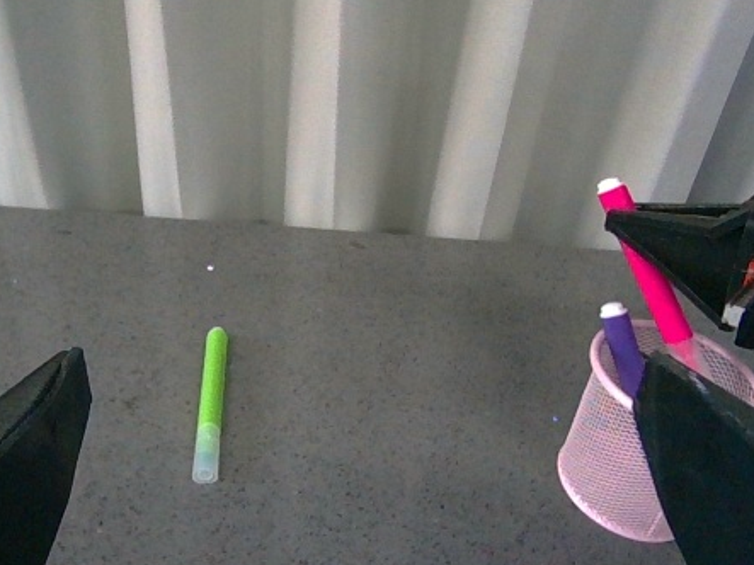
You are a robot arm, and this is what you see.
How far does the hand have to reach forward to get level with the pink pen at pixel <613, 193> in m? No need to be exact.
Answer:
0.22
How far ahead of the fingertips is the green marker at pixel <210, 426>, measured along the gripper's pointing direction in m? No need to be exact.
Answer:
0.24
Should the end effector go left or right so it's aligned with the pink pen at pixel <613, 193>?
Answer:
right
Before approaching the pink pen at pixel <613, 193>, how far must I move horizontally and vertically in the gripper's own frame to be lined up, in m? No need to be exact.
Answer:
right: 0.15; down: 0.08
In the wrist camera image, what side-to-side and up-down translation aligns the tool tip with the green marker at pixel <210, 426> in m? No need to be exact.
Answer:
left: 0.06; down: 0.26
